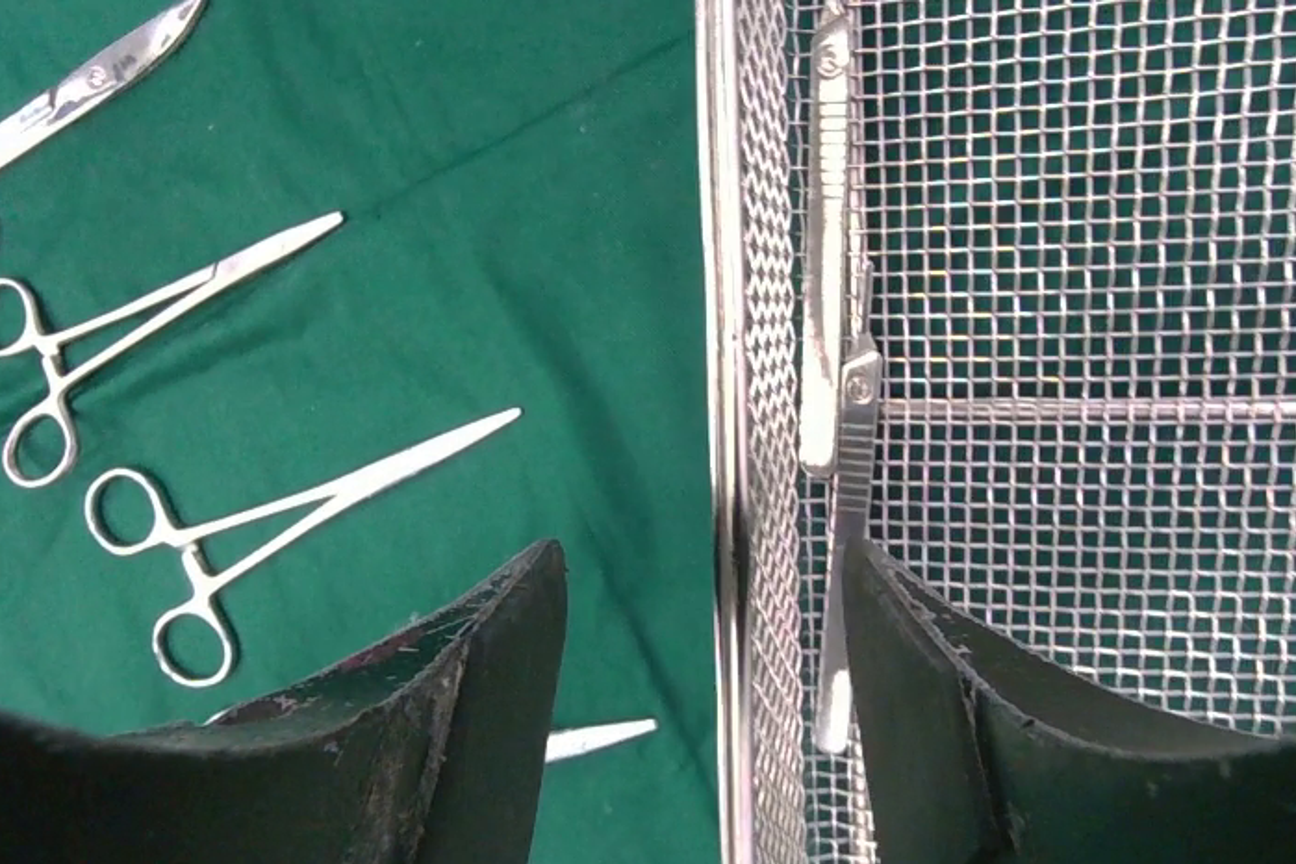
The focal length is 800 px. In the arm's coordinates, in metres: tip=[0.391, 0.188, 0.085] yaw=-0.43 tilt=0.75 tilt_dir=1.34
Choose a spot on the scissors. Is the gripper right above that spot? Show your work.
Scissors: at (127, 60)
Where the gripper would land: (707, 556)
Error right in the picture ≈ -0.184 m
Error up in the picture ≈ 0.120 m
Picture right, in the arm's axes = (cos(yaw), sin(yaw)) = (cos(-0.43), sin(-0.43)) = (0.909, -0.417)
Picture up, in the arm's axes = (-sin(yaw), cos(yaw)) = (0.417, 0.909)
Move = error right * picture right + error up * picture up = -0.184 * (0.909, -0.417) + 0.120 * (0.417, 0.909) = (-0.117, 0.186) m
Target = tip + move = (0.391, 0.188) + (-0.117, 0.186) = (0.274, 0.374) m
Length of the move = sqrt((-0.117)^2 + 0.186^2) = 0.220 m
Lined up (within 0.02 m)? 0.220 >= 0.02, so no
